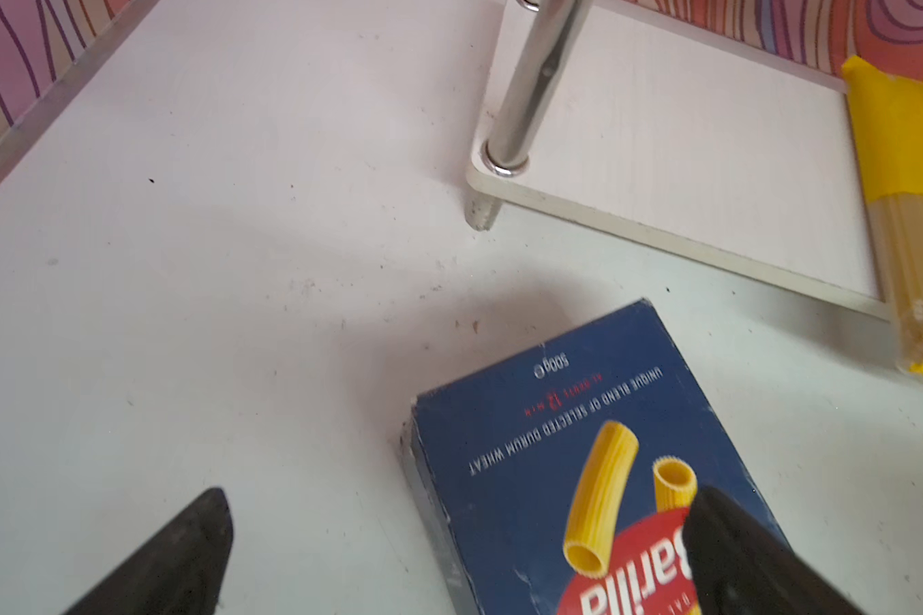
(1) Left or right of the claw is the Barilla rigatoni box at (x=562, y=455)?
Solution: right
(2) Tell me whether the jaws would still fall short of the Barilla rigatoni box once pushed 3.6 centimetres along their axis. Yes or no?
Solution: yes
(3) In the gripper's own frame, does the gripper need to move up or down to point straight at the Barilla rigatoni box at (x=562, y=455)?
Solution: down
